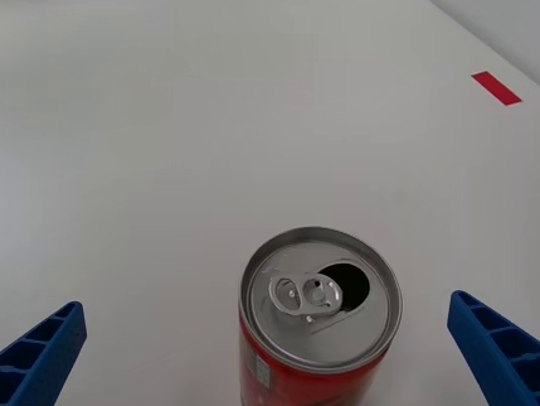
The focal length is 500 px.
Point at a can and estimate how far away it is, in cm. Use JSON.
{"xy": [312, 324], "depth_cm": 15.0}
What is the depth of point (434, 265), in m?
0.289
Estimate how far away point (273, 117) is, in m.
0.381
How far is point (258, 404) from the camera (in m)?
0.178
